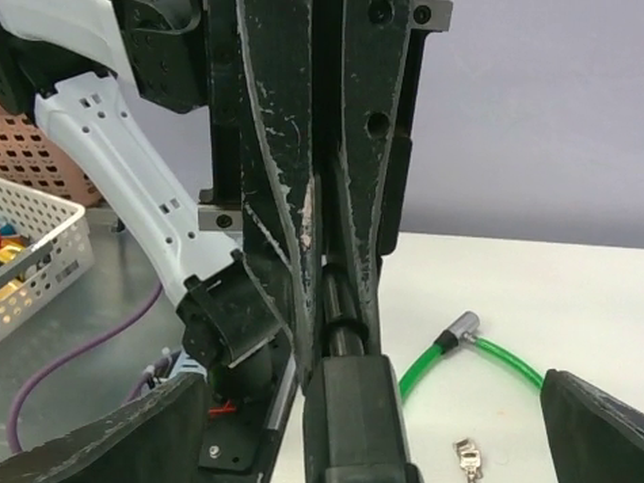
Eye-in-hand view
### On which side, left or right, of the fingers is the key at <465, 447>?
right

### how much further does the gripper need to advance to be level with the key at <465, 447>
Measure in cm. Digits only.
16.3

